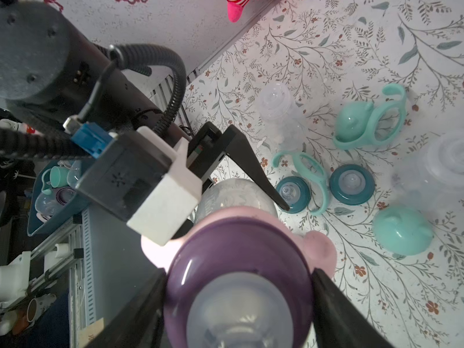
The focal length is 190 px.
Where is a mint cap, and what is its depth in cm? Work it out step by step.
Pixel: (401, 226)
Edge pixels: (390, 251), (414, 209)
Size in pixels = √((414 − 390)² + (251 − 209)²) = 48 px
Actual size ≈ 6.4 cm
Depth = focal length × actual size ÷ size in pixels = 190 × 6.4 ÷ 48 = 25.3 cm
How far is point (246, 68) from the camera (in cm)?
52.2
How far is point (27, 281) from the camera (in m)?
0.687
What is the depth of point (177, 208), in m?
0.084
